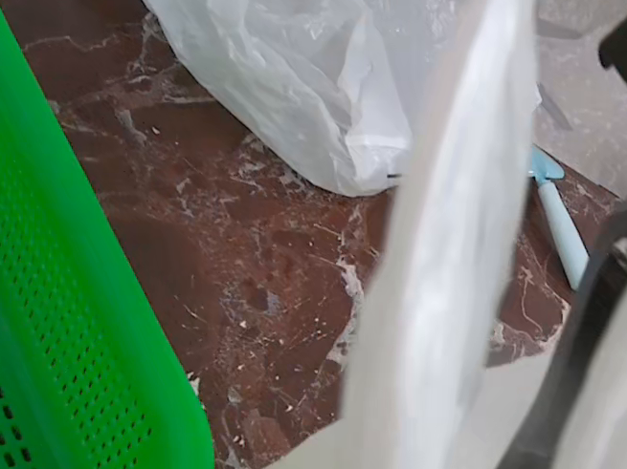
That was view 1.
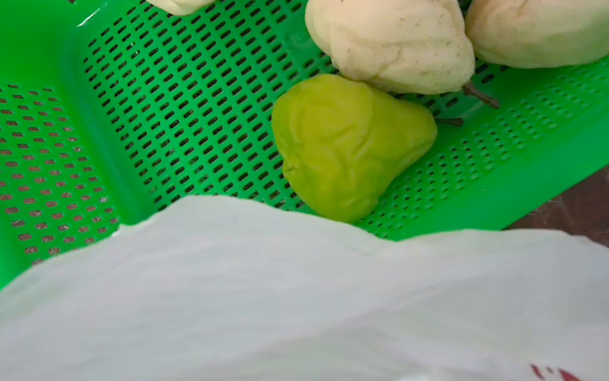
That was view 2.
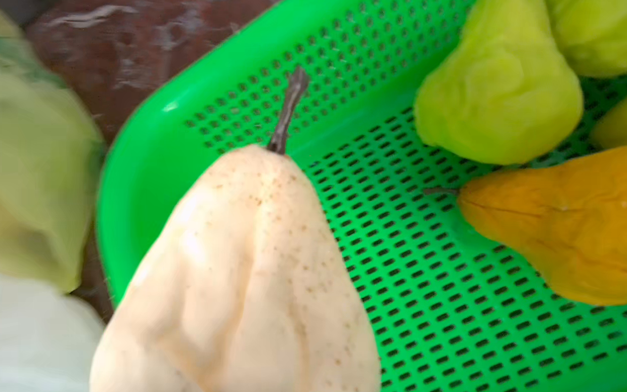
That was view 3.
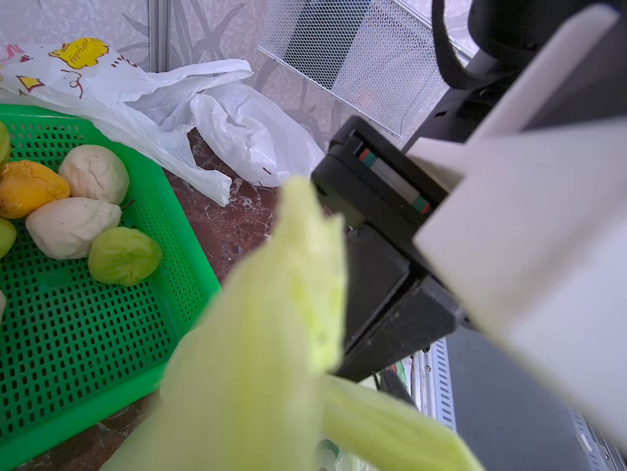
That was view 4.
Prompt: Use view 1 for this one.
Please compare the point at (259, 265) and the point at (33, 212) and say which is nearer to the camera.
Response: the point at (33, 212)

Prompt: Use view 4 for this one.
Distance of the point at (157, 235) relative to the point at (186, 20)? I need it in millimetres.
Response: 560 mm

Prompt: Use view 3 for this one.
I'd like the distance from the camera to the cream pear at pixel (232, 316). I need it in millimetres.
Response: 70 mm

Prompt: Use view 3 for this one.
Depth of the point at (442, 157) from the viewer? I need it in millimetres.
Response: 247 mm

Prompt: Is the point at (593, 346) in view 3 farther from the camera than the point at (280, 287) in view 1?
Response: nope

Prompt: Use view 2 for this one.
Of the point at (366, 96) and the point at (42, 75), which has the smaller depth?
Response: the point at (366, 96)

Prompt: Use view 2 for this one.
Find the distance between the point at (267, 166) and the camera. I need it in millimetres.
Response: 269 mm

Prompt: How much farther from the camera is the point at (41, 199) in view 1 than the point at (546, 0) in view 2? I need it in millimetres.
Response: 182 mm

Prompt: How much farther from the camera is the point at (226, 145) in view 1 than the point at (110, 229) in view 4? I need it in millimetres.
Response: 191 mm

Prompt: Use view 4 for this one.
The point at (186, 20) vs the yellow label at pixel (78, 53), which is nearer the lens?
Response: the yellow label at pixel (78, 53)

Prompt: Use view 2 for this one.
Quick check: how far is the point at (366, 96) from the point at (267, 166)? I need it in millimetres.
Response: 89 mm

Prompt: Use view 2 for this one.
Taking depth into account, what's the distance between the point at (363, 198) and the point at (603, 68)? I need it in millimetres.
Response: 124 mm

